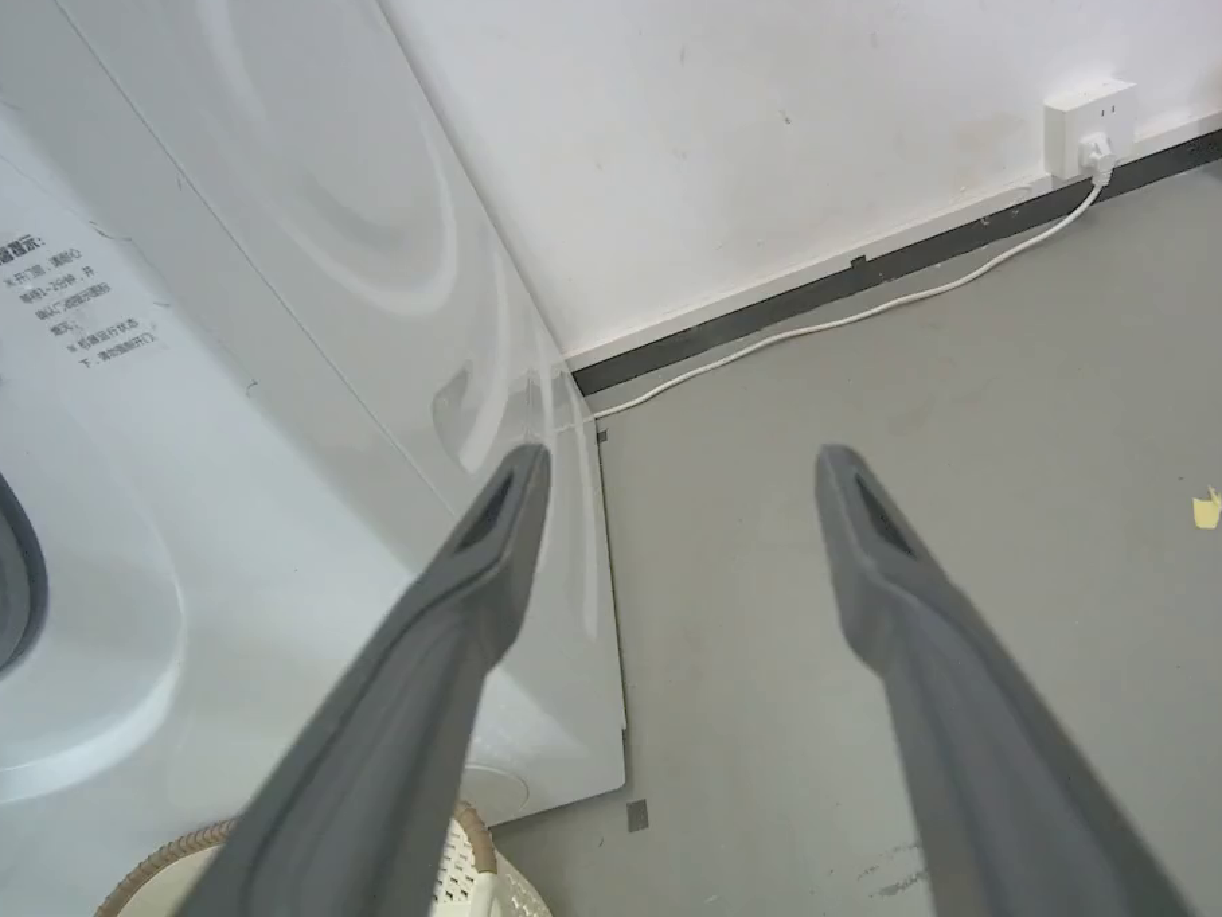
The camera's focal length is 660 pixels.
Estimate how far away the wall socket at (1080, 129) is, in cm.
81.0
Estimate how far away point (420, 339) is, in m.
0.405
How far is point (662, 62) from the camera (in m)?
0.674
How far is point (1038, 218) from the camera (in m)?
0.832
